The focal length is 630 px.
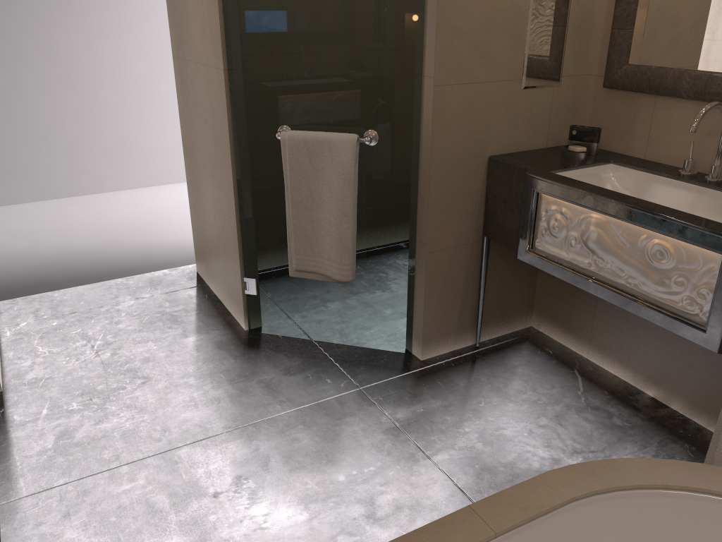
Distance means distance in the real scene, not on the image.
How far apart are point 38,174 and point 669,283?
178 inches

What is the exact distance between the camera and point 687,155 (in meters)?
2.26

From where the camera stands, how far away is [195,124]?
117 inches

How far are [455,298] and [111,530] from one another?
5.05 feet

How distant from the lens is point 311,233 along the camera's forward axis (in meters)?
2.55

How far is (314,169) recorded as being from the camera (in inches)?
95.6

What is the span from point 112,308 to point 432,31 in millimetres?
2048

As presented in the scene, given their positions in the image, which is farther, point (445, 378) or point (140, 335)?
point (140, 335)

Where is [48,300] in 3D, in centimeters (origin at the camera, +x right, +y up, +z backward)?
(-161, -15, -321)

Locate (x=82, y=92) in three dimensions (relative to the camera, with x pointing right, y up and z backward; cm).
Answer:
(-210, 135, -471)

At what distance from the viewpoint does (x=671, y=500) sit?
1.24m

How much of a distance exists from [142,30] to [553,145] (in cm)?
353

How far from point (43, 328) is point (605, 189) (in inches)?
99.2

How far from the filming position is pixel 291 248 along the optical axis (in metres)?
2.61

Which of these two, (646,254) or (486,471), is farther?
(486,471)

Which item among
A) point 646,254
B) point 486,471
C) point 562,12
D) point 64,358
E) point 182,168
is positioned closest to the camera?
point 646,254

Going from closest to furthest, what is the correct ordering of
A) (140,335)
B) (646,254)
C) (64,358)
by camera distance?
(646,254) → (64,358) → (140,335)

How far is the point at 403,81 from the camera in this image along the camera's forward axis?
5.37 metres

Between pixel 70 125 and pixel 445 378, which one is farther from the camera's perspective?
pixel 70 125

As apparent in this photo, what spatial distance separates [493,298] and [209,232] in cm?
143

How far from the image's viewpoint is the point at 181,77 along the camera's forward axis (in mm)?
3030

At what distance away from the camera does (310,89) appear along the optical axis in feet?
18.1

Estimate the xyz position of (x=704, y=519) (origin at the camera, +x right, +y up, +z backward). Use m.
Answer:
(0.68, -0.49, -1.23)
